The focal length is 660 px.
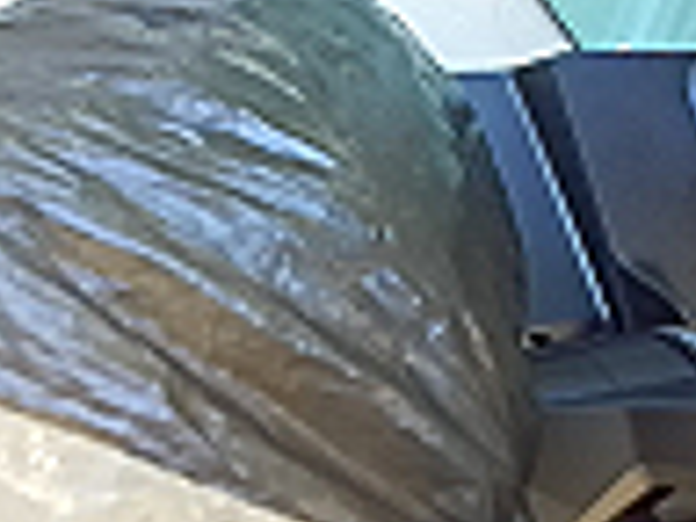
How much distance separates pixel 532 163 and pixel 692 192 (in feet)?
0.439

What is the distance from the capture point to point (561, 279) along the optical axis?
534mm

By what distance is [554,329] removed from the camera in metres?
0.515

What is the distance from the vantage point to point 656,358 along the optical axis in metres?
0.402

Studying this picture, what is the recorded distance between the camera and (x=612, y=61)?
585 millimetres

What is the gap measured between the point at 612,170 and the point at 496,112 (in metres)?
0.115

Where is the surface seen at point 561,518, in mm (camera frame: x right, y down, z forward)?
(96, 116, 296)

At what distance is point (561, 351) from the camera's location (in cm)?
41.2

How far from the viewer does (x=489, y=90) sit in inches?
23.83

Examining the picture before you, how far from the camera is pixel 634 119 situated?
568 millimetres

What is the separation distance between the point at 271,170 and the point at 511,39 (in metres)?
0.839

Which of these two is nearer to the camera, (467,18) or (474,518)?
(474,518)

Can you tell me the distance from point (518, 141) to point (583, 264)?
0.417 feet

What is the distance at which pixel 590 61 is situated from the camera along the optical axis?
0.580 metres

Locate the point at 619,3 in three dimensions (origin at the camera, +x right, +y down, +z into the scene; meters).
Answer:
(0.393, -0.373, 0.947)

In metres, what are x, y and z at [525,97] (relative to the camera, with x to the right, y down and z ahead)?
(0.161, -0.148, 0.594)

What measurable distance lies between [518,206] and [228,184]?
443mm

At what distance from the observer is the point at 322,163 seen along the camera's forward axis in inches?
6.31

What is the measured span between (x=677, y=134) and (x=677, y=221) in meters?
0.085
